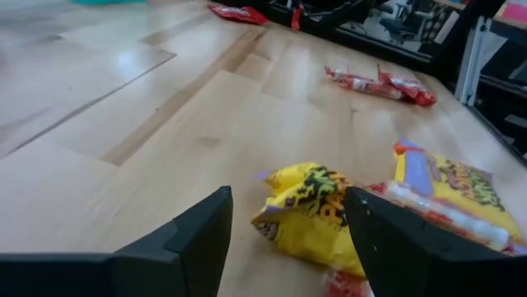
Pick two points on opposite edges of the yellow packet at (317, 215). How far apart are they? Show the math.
Real span ≈ 4.1 cm
Endpoints: (304, 258), (331, 171)
Span in the image = √((331 - 304)² + (258 - 171)²) = 91 px
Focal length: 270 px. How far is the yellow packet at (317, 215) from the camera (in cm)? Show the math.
Distance = focal length · real span / span in the image = 270 · 4.1 / 91 = 12.2 cm
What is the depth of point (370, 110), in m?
0.272
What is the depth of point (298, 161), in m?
0.173
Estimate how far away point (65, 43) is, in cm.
21.3
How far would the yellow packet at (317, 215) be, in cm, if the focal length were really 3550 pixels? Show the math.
Distance = focal length · real span / span in the image = 3550 · 4.1 / 91 = 159.9 cm
